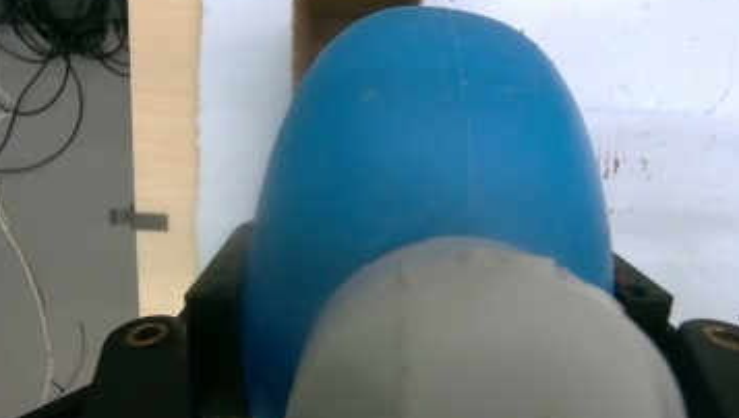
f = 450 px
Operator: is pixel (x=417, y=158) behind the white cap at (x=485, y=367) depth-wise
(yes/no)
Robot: yes
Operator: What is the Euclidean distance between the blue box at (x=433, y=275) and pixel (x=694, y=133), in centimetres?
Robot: I don't see any blue box in this image.
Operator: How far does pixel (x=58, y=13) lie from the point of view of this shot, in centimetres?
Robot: 108.9 cm
